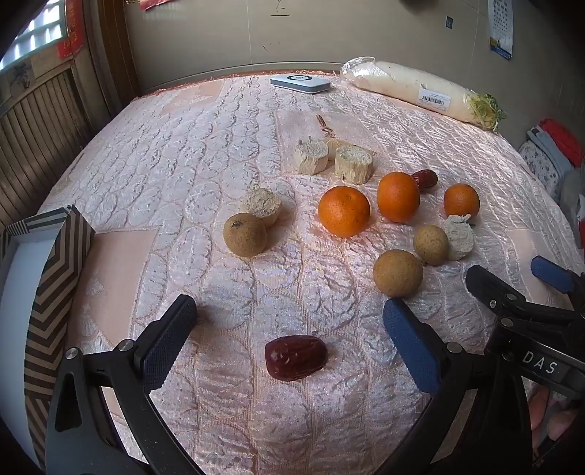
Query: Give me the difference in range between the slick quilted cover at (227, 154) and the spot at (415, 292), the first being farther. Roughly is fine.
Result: 8 cm.
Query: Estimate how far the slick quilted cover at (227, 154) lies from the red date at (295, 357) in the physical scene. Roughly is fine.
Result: 18 cm.
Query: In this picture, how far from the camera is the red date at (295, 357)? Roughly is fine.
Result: 8 cm.
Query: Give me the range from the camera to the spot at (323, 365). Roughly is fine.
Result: 9 cm.
